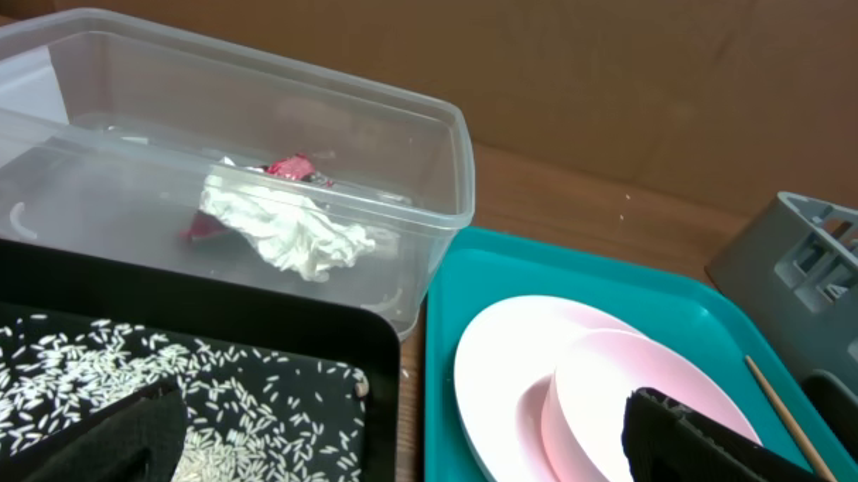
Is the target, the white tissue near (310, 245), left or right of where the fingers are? Left
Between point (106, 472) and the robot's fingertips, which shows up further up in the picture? The robot's fingertips
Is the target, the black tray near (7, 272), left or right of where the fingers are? Left
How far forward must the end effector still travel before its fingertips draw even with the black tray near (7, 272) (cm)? 14.4 cm
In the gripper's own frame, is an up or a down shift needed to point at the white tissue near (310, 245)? Down
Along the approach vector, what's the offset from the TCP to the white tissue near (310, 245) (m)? 0.173 m
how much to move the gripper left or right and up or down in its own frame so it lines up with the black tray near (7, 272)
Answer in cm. Left 21.7 cm / down 5.0 cm
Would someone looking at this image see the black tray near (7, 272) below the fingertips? No
